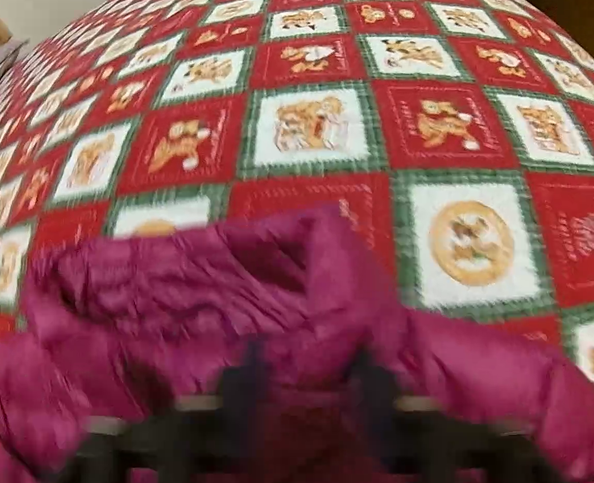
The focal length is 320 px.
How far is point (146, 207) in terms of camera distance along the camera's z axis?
192 mm

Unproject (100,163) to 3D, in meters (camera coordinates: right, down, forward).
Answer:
(-0.162, -0.067, 0.222)

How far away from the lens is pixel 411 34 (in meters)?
0.237

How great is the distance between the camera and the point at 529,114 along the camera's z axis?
179 mm

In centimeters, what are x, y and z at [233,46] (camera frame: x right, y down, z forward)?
(-6.4, -19.4, 26.8)

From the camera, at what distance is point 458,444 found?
58 mm

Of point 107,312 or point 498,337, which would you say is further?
point 107,312

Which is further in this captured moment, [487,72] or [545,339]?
[487,72]

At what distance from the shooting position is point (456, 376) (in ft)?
0.351

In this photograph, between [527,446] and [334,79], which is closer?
[527,446]

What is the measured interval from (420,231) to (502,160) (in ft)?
0.265

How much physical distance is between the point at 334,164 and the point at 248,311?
9.9 cm

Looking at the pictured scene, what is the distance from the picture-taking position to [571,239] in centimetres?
13.6

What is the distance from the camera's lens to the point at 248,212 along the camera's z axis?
0.582 ft

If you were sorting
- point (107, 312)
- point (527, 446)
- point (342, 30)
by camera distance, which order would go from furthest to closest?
point (342, 30), point (107, 312), point (527, 446)

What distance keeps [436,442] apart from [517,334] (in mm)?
90

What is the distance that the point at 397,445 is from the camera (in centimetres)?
6.6

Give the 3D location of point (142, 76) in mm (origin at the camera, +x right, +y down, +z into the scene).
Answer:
(-164, -178, 277)

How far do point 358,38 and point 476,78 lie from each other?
0.110 metres

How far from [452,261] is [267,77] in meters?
0.194

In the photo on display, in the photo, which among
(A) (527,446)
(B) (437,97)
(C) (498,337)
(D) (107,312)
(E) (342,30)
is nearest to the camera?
(A) (527,446)

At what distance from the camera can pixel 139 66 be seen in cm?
29.3

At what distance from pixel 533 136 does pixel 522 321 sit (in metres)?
0.134
